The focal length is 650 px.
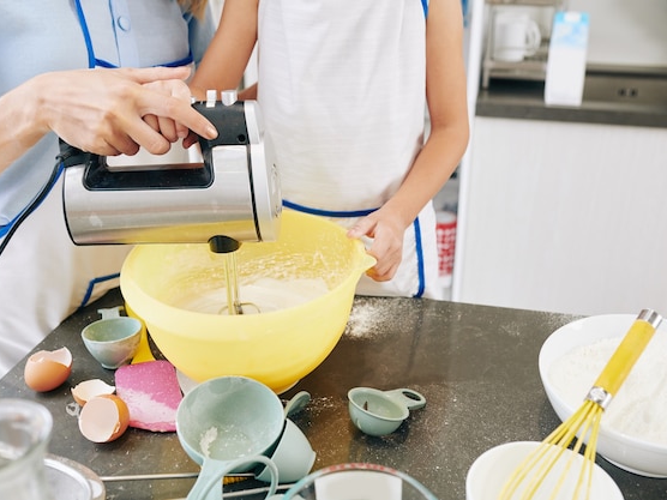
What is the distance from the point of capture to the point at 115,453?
75cm

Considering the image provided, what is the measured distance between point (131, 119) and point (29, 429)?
1.19 ft

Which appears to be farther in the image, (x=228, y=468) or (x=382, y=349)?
(x=382, y=349)

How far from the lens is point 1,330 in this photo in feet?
3.30

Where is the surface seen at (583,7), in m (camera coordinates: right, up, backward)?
(0.87, 0.84, -2.23)

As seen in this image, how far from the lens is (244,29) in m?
1.17

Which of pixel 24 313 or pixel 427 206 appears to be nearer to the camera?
pixel 24 313

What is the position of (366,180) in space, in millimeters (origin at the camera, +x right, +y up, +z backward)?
(59, 124, -1150)

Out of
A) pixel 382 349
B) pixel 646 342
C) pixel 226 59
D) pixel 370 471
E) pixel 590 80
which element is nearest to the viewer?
pixel 370 471

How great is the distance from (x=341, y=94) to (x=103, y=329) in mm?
539

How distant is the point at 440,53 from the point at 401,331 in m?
0.50

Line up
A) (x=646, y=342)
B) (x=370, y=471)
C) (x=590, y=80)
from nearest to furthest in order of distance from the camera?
1. (x=370, y=471)
2. (x=646, y=342)
3. (x=590, y=80)

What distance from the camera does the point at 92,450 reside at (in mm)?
759

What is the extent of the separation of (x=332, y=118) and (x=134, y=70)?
0.43 metres

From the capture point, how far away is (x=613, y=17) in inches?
88.6

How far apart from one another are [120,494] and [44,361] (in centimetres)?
24

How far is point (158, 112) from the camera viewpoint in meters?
0.69

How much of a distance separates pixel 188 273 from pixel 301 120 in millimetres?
347

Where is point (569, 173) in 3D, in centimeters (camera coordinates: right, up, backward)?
(72, 23, -197)

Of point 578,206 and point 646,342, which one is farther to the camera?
point 578,206

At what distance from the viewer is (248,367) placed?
0.76 m

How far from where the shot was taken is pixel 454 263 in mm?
2303

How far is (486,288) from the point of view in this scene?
221cm
